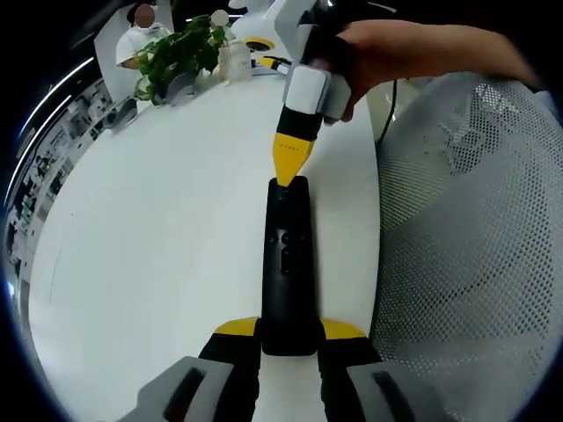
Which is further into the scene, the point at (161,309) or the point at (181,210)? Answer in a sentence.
As for the point at (161,309) and the point at (181,210), the farther away is the point at (181,210).
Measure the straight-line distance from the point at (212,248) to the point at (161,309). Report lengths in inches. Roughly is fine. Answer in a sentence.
Between the point at (212,248) and the point at (161,309), the distance is 3 inches.
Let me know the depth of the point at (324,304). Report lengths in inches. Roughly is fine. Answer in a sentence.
The point at (324,304) lies at roughly 5 inches from the camera.
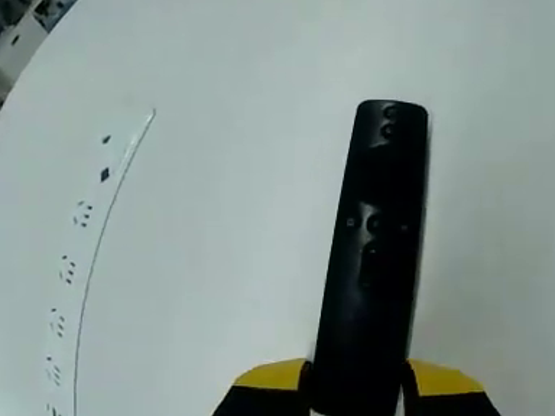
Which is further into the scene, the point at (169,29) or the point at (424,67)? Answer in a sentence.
As for the point at (169,29) and the point at (424,67), the farther away is the point at (169,29).
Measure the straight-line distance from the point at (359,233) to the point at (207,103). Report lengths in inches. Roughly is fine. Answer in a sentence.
Between the point at (359,233) and the point at (207,103), the distance is 6 inches.
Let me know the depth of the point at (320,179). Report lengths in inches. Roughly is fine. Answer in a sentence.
The point at (320,179) lies at roughly 6 inches from the camera.
